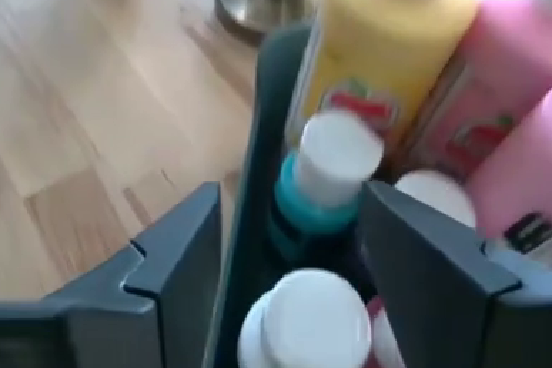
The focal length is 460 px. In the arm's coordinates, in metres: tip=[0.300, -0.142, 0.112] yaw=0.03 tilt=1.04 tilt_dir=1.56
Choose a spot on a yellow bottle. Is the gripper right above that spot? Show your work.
Yellow bottle: at (397, 6)
Going straight down, the gripper lands at: (260, 335)
Offset right in the image ~ 0.030 m
Offset up in the image ~ 0.058 m
Image right, in the arm's axes = (cos(yaw), sin(yaw)) = (cos(0.03), sin(0.03)) = (1.000, 0.030)
Image up, in the arm's axes = (-sin(yaw), cos(yaw)) = (-0.030, 1.000)
Move = offset right * image right + offset up * image up = 0.030 * (1.000, 0.030) + 0.058 * (-0.030, 1.000) = (0.028, 0.059) m
Target = tip + move = (0.300, -0.142) + (0.028, 0.059) = (0.328, -0.083) m
Length of the move = sqrt(0.028**2 + 0.059**2) = 0.065 m
Lined up (within 0.02 m)? 0.065 >= 0.02, so no
